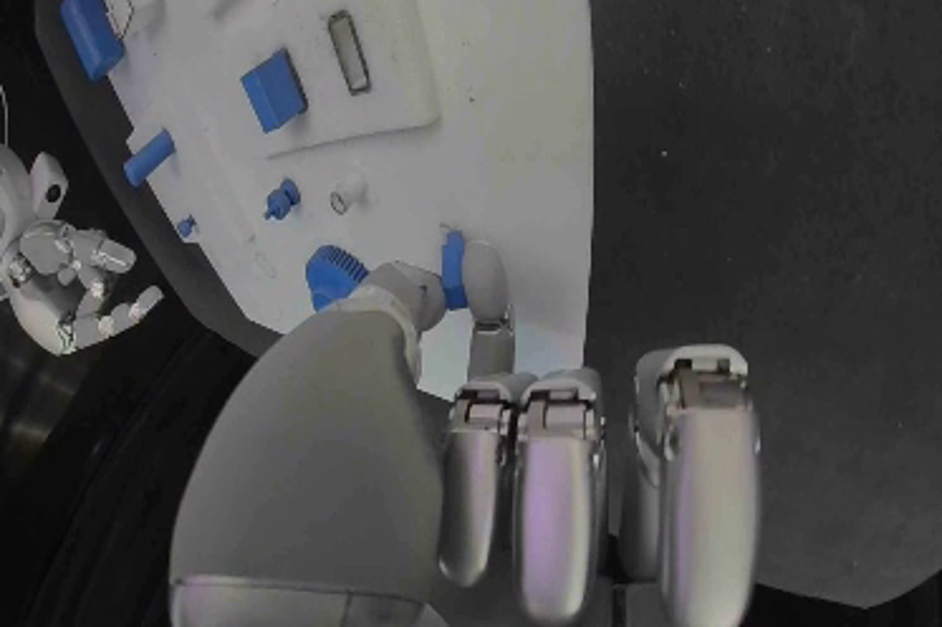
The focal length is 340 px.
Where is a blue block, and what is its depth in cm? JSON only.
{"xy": [274, 87], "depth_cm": 10.7}
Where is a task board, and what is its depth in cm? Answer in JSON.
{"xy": [402, 54], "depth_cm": 9.2}
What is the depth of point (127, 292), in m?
0.801
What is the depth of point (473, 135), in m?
0.109
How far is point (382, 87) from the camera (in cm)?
10.2
